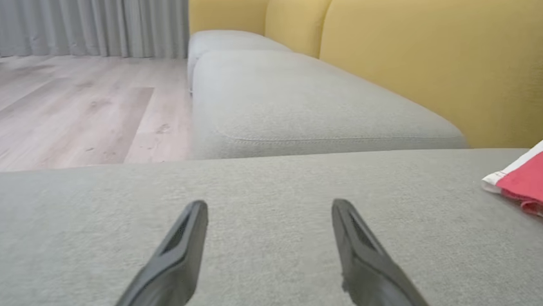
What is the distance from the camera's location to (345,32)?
1.348 meters

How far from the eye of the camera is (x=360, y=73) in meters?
1.211

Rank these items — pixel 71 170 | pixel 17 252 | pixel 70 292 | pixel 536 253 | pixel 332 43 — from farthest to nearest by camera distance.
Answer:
pixel 332 43 > pixel 71 170 > pixel 536 253 > pixel 17 252 > pixel 70 292

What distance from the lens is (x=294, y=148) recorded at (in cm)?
56.3

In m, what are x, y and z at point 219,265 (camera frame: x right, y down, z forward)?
(-0.033, 0.072, 0.198)

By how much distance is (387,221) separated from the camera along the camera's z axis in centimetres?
25.2

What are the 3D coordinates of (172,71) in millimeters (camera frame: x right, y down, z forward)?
(-848, -698, 2775)

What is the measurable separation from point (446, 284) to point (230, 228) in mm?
150

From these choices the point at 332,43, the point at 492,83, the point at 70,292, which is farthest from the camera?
the point at 332,43

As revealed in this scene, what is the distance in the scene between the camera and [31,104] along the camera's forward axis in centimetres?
171.4

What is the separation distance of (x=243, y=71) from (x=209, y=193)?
0.702 meters

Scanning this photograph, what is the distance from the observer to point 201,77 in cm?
106.2

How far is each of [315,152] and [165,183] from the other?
1.091 feet

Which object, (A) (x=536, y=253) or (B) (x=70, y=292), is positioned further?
(A) (x=536, y=253)

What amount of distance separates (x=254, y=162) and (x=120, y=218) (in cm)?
16.5

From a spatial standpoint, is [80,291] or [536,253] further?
[536,253]

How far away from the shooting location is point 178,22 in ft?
11.040

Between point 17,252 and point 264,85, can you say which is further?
point 264,85

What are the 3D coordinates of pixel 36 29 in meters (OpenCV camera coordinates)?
(-2.277, -1.198, 3.072)

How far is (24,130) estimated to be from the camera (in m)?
1.374

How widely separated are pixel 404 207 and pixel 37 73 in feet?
9.648

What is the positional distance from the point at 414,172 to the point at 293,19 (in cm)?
179.5

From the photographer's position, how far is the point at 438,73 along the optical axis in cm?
82.3
